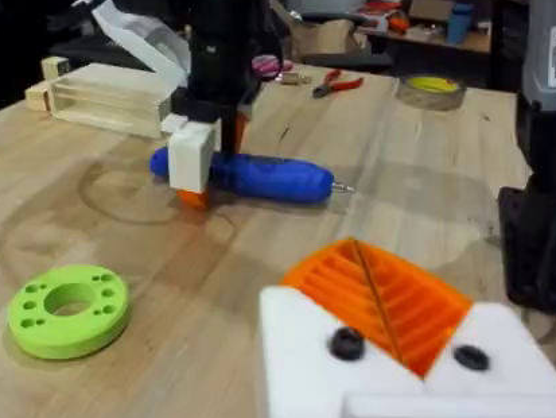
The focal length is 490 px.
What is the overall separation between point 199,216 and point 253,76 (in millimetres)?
151

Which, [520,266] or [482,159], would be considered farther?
[482,159]

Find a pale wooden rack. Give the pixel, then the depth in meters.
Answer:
(100, 99), 0.679 meters

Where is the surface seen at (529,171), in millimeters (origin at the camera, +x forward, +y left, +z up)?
(643, -313, 46)

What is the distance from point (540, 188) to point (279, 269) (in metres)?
0.233

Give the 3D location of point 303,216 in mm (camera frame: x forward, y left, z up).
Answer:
(521, -26, -8)

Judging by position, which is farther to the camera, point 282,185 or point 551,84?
point 282,185

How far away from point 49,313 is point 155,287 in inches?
3.55

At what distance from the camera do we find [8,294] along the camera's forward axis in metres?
0.387

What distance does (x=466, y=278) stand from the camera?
17.84 inches

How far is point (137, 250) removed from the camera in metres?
0.451

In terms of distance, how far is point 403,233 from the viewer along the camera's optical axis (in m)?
0.505

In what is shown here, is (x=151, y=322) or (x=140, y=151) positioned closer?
(x=151, y=322)

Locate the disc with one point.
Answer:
[69, 310]

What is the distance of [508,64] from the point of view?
1589mm

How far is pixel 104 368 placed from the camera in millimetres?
335

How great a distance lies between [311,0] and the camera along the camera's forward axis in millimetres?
2120

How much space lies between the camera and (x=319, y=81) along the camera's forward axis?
35.71 inches

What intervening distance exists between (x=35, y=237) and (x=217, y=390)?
24.9 cm
